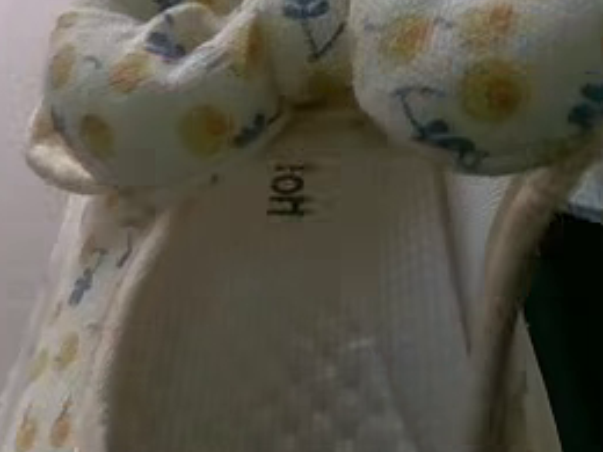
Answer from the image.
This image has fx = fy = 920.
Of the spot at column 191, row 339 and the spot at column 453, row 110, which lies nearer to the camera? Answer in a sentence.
For the spot at column 191, row 339 versus the spot at column 453, row 110, closer to the camera is the spot at column 453, row 110.
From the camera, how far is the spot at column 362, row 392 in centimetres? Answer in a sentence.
Along the camera's viewing axis, the spot at column 362, row 392 is 9.4 centimeters out.
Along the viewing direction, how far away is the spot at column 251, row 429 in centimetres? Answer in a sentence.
In this image, the depth of the spot at column 251, row 429 is roughly 9.4 centimeters.
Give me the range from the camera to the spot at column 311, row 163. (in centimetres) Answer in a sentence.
The distance between the lens and the spot at column 311, row 163 is 10.5 centimeters.
